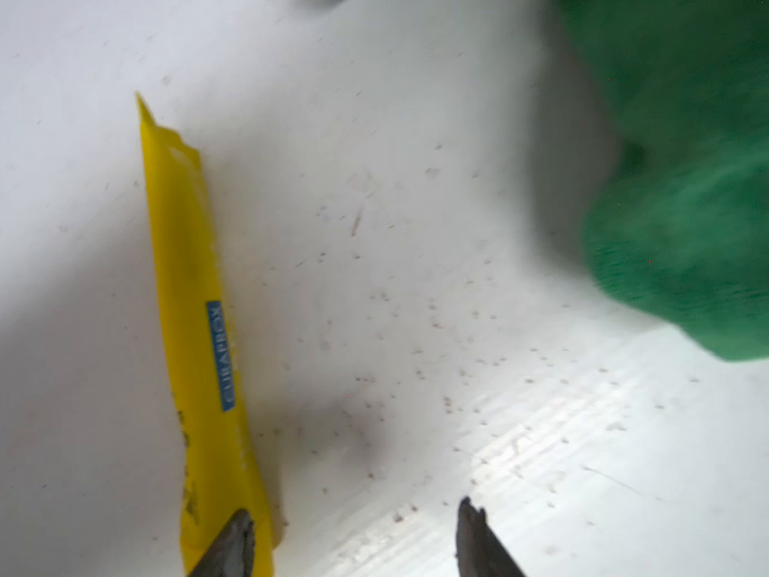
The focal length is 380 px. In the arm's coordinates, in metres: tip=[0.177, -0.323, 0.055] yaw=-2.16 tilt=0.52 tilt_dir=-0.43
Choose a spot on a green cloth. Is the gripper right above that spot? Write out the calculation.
Green cloth: pixel (739, 235)
Where the gripper would land: (360, 463)
Error right in the picture ~ 0.083 m
Error up in the picture ~ 0.064 m
Picture right, in the arm's axes = (cos(yaw), sin(yaw)) = (cos(-2.16), sin(-2.16)) = (-0.556, -0.831)
Picture up, in the arm's axes = (-sin(yaw), cos(yaw)) = (0.831, -0.556)
Move = error right * picture right + error up * picture up = 0.083 * (-0.556, -0.831) + 0.064 * (0.831, -0.556) = (0.007, -0.105) m
Goal = tip + move = (0.177, -0.323) + (0.007, -0.105) = (0.184, -0.428) m
Length of the move = sqrt(0.007**2 + (-0.105)**2) = 0.105 m
Lined up (within 0.02 m)? 0.105 >= 0.02, so no
